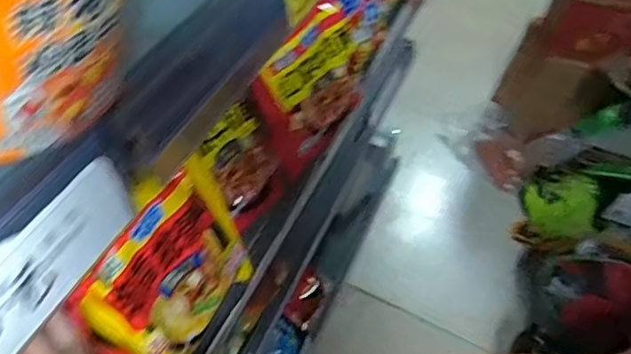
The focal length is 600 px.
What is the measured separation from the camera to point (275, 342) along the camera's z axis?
1.325 meters

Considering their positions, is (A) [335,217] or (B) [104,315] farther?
(A) [335,217]

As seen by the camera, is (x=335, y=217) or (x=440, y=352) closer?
(x=335, y=217)

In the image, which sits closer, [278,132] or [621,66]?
[278,132]

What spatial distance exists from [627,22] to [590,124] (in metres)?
0.327

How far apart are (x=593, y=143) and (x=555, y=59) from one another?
43.9 cm

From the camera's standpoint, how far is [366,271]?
175.5 cm

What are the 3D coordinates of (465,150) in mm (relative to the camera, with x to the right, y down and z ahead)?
(522, -101, 2239)

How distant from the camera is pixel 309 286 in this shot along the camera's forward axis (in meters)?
1.408

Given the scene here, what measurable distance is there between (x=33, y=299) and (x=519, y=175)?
2066mm

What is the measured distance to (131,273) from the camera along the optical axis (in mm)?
464

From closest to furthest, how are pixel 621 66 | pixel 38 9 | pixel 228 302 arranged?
1. pixel 38 9
2. pixel 228 302
3. pixel 621 66

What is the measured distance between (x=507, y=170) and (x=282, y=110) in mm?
1626

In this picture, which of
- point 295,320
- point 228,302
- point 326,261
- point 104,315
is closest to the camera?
point 104,315

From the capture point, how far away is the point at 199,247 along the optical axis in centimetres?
52.1

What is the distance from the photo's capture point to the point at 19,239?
0.192 metres

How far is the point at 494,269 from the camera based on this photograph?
192.2cm

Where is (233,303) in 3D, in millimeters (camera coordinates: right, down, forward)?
(-84, 126, 605)

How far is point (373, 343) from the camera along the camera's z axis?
67.42 inches

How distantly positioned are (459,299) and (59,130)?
5.633ft

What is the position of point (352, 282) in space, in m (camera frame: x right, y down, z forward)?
(0.094, 0.290, 1.729)

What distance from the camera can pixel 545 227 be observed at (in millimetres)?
2003

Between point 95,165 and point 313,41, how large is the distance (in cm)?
49.0
